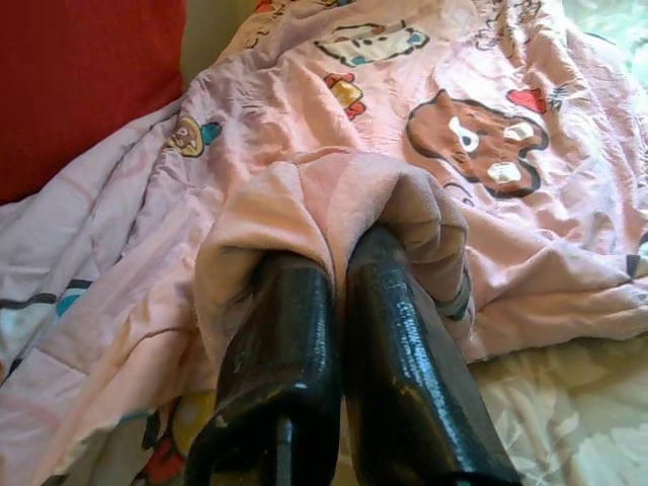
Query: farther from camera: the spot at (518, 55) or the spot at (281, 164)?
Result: the spot at (518, 55)
